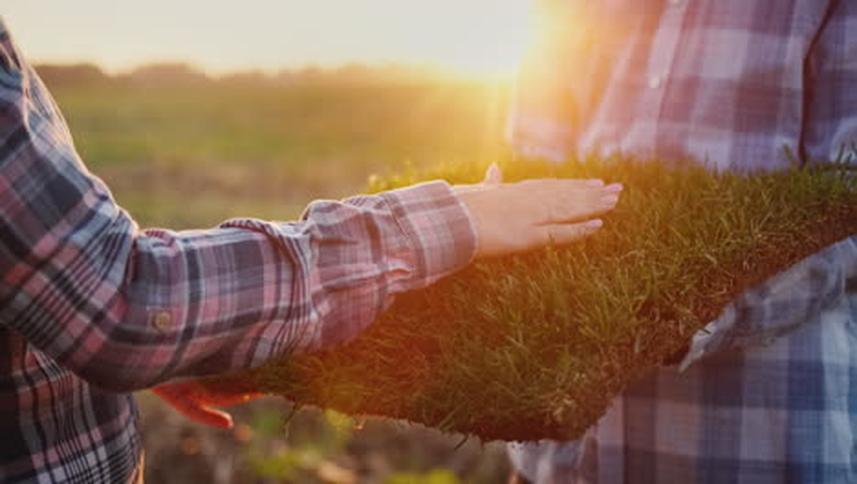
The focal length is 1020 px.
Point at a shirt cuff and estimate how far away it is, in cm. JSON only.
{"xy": [434, 230], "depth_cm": 102.6}
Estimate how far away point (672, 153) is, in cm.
133.2
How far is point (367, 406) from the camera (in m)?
1.039
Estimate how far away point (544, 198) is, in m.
1.116
